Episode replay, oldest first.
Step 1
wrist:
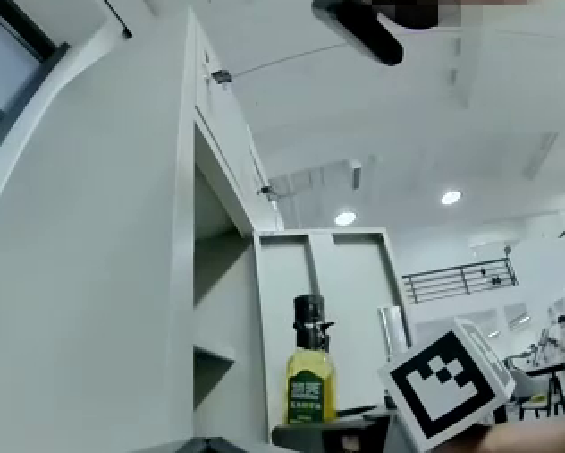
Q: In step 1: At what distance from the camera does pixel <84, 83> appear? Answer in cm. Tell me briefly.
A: The camera is separated from pixel <84, 83> by 49.6 cm.
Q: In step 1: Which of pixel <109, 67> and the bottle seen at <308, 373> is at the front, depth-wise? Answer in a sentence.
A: Out of pixel <109, 67> and the bottle seen at <308, 373>, closest to the camera is the bottle seen at <308, 373>.
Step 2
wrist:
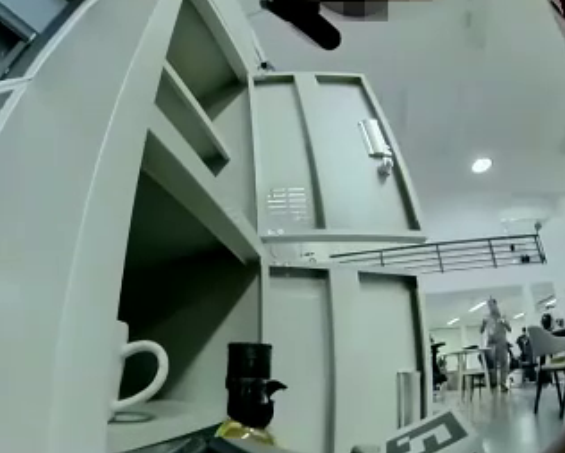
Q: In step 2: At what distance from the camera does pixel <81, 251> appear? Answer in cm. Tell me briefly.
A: Measured from the camera, pixel <81, 251> is 10.0 cm away.
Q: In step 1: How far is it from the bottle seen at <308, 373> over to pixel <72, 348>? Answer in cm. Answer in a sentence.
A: Going straight from the bottle seen at <308, 373> to pixel <72, 348> covers 20.9 cm.
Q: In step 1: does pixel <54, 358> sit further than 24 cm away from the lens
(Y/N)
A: N
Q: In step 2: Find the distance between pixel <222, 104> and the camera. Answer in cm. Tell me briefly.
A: Measured from the camera, pixel <222, 104> is 61.6 cm away.
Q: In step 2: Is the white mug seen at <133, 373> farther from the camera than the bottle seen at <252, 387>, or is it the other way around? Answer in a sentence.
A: Of the white mug seen at <133, 373> and the bottle seen at <252, 387>, the one sitting further away is the white mug.
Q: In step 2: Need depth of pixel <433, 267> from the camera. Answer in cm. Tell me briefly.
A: In camera coordinates, pixel <433, 267> has a depth of 695.5 cm.
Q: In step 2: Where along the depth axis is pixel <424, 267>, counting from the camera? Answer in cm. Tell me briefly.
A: Pixel <424, 267> is at a depth of 697.4 cm.
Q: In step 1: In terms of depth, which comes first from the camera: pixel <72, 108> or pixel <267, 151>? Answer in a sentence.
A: Of the two, pixel <72, 108> and pixel <267, 151>, the one nearest the camera is pixel <72, 108>.
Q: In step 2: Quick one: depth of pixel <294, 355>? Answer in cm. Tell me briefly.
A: Looking through the camera, pixel <294, 355> is about 34.1 cm away.
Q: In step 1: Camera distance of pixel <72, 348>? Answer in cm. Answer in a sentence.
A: From where the picture was taken, pixel <72, 348> is about 13.8 cm away.
